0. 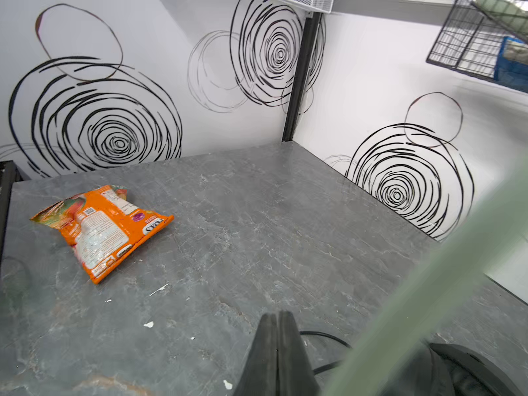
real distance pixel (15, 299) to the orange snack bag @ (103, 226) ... 4.5 inches.
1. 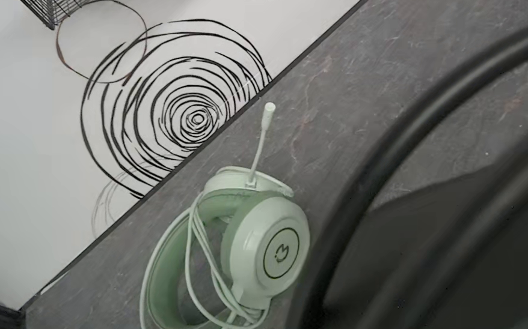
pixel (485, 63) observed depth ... 2.6 inches.
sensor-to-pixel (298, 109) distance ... 24.1 inches.
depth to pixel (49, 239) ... 28.3 inches.
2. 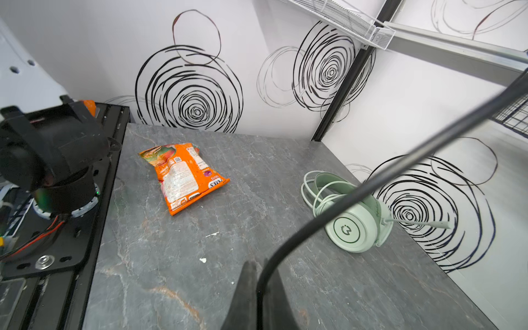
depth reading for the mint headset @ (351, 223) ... 14.4 inches.
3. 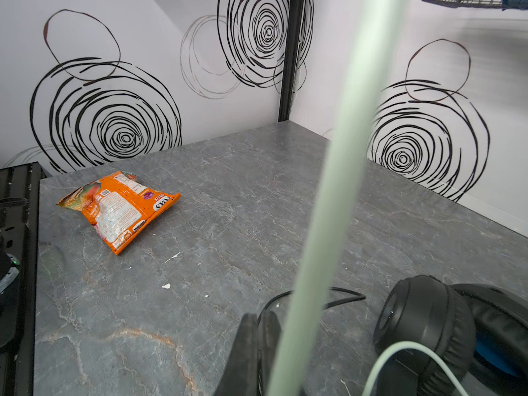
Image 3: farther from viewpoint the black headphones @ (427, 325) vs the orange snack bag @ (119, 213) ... The orange snack bag.
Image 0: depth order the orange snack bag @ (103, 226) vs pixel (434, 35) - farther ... Pixel (434, 35).
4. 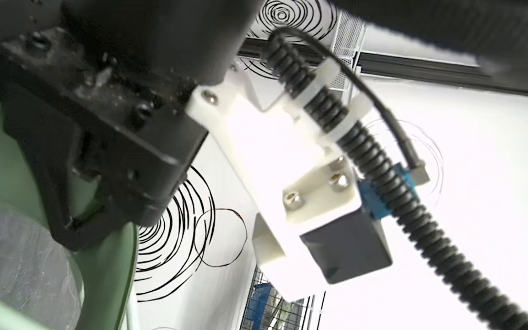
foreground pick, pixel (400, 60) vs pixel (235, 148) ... Pixel (235, 148).
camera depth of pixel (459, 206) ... 29.4 inches.
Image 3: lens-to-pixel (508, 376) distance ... 8.3 inches.
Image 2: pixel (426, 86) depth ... 21.4 inches.
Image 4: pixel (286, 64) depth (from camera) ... 4.6 inches.
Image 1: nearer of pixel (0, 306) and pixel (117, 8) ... Pixel (117, 8).
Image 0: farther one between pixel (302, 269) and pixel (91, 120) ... Pixel (91, 120).
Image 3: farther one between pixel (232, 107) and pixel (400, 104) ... Pixel (232, 107).
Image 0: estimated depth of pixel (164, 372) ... 9.8 inches.
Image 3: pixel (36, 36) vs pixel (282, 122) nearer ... Pixel (36, 36).
